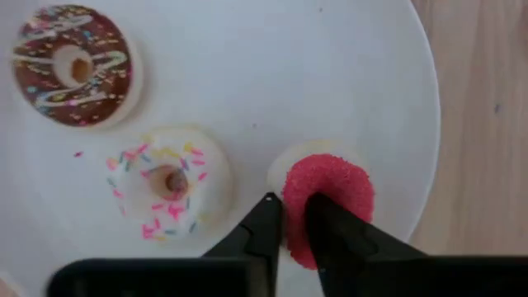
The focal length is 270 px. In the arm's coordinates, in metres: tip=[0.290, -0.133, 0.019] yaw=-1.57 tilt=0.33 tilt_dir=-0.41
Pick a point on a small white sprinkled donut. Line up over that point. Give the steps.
Small white sprinkled donut: pixel (168, 181)
Where the gripper would land: (290, 197)
Gap right in the picture ≈ -0.050 m
Gap up in the picture ≈ 0.006 m
Picture right, in the arm's axes = (cos(yaw), sin(yaw)) = (cos(-1.57), sin(-1.57)) = (0.001, -1.000)
Picture up, in the arm's axes = (-sin(yaw), cos(yaw)) = (1.000, 0.001)
Move = gap right · picture right + gap up · picture up = -0.050 · (0.001, -1.000) + 0.006 · (1.000, 0.001) = (0.006, 0.050) m
New position = tip + move = (0.290, -0.133) + (0.006, 0.050) = (0.296, -0.083) m
Length of the move = √(0.006² + 0.050²) = 0.050 m
Lined up before the move (within 0.02 m)? 0.050 ≥ 0.02, so no
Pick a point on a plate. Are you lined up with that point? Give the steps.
Plate: pixel (247, 82)
Where the gripper would land: (290, 197)
Gap right in the picture ≈ -0.017 m
Gap up in the picture ≈ 0.049 m
Picture right, in the arm's axes = (cos(yaw), sin(yaw)) = (cos(-1.57), sin(-1.57)) = (0.001, -1.000)
Picture up, in the arm's axes = (-sin(yaw), cos(yaw)) = (1.000, 0.001)
Move = gap right · picture right + gap up · picture up = -0.017 · (0.001, -1.000) + 0.049 · (1.000, 0.001) = (0.049, 0.017) m
New position = tip + move = (0.290, -0.133) + (0.049, 0.017) = (0.339, -0.116) m
Length of the move = √(0.049² + 0.017²) = 0.052 m
Lined up (within 0.02 m)? 0.052 ≥ 0.02, so no
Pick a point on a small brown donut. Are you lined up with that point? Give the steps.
Small brown donut: pixel (74, 67)
Where the gripper would land: (290, 197)
Gap right in the picture ≈ -0.085 m
Gap up in the picture ≈ 0.052 m
Picture right, in the arm's axes = (cos(yaw), sin(yaw)) = (cos(-1.57), sin(-1.57)) = (0.001, -1.000)
Picture up, in the arm's axes = (-sin(yaw), cos(yaw)) = (1.000, 0.001)
Move = gap right · picture right + gap up · picture up = -0.085 · (0.001, -1.000) + 0.052 · (1.000, 0.001) = (0.052, 0.085) m
New position = tip + move = (0.290, -0.133) + (0.052, 0.085) = (0.342, -0.048) m
Length of the move = √(0.052² + 0.085²) = 0.100 m
Lined up (within 0.02 m)? 0.100 ≥ 0.02, so no
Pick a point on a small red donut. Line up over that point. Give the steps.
Small red donut: pixel (335, 198)
Where the gripper would land: (290, 197)
Gap right in the picture ≈ 0.013 m
Gap up in the picture ≈ 0.003 m
Picture right, in the arm's axes = (cos(yaw), sin(yaw)) = (cos(-1.57), sin(-1.57)) = (0.001, -1.000)
Picture up, in the arm's axes = (-sin(yaw), cos(yaw)) = (1.000, 0.001)
Move = gap right · picture right + gap up · picture up = 0.013 · (0.001, -1.000) + 0.003 · (1.000, 0.001) = (0.003, -0.013) m
New position = tip + move = (0.290, -0.133) + (0.003, -0.013) = (0.293, -0.146) m
Length of the move = √(0.003² + (-0.013)²) = 0.013 m
Lined up before the move (within 0.02 m)? 0.013 < 0.02, so yes
